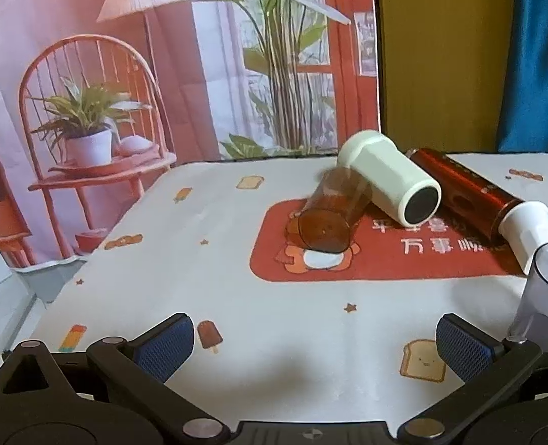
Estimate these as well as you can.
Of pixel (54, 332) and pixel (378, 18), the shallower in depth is pixel (54, 332).
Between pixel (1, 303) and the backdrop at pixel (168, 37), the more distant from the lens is pixel (1, 303).
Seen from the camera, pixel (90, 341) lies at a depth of 36.2 cm.
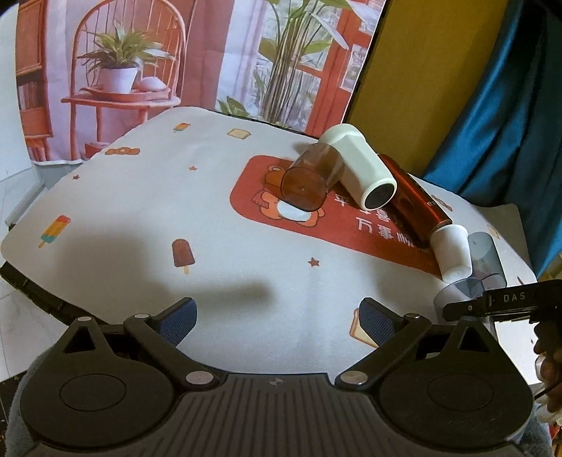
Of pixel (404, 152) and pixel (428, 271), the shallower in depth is pixel (428, 271).
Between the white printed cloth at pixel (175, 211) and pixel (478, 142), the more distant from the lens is pixel (478, 142).
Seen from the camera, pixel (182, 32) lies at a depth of 51.1 cm.
